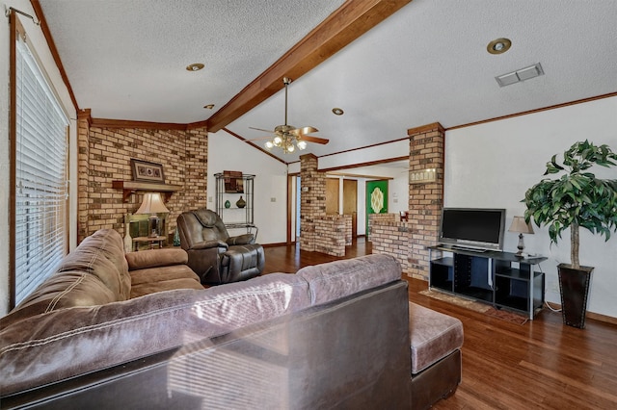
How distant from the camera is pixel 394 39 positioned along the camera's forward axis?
2641mm

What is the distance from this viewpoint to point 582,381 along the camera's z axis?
194 cm

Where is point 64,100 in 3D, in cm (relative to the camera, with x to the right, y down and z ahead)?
(-232, -99, 274)

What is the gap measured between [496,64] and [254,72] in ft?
8.41

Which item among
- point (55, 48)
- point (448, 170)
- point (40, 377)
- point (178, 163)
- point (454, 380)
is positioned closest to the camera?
point (40, 377)

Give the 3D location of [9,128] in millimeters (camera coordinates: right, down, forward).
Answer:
(-1337, -342, 1292)

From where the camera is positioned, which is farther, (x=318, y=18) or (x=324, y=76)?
(x=324, y=76)

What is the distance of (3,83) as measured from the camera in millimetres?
1226

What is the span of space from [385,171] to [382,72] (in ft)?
18.3

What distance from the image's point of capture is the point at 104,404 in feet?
2.32

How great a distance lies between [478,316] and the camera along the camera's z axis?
3016 mm

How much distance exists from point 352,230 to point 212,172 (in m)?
4.68

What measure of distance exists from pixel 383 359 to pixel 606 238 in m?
2.73

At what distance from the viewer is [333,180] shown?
857 centimetres

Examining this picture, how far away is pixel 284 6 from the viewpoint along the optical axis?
2201 millimetres

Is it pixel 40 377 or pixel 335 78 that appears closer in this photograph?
pixel 40 377

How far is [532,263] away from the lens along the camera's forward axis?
9.45 ft

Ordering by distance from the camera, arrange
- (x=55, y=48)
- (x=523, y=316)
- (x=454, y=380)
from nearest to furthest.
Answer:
1. (x=454, y=380)
2. (x=55, y=48)
3. (x=523, y=316)

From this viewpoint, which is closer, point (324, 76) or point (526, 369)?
point (526, 369)

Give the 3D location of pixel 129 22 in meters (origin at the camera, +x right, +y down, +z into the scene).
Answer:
(-1.29, -1.31, 2.08)

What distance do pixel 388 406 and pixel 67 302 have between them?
4.41 ft

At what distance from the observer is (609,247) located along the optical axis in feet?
9.46

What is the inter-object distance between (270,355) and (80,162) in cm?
400
